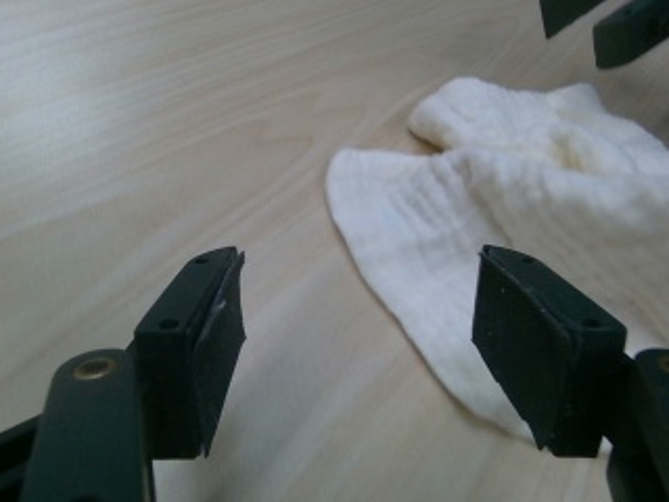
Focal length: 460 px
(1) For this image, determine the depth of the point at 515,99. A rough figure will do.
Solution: About 23 centimetres.
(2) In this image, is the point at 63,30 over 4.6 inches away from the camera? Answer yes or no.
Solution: Yes.
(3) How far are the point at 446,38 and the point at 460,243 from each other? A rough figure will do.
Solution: About 18 centimetres.
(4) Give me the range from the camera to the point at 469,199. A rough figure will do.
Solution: About 19 centimetres.
